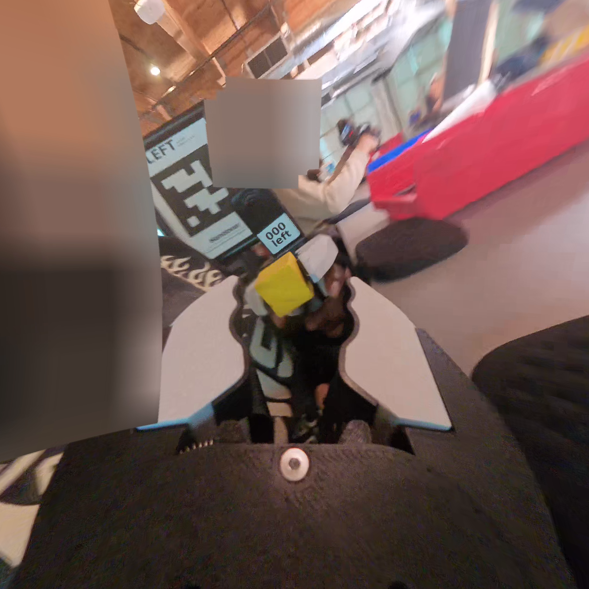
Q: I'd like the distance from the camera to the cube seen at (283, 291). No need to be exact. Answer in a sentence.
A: The distance between the lens and the cube seen at (283, 291) is 14 centimeters.
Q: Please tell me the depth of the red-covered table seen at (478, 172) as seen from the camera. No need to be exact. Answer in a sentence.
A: Looking through the camera, the red-covered table seen at (478, 172) is about 36 centimeters away.
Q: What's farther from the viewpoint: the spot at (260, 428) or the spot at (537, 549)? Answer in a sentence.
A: Of the pair the spot at (260, 428) and the spot at (537, 549), the one farther out is the spot at (260, 428).
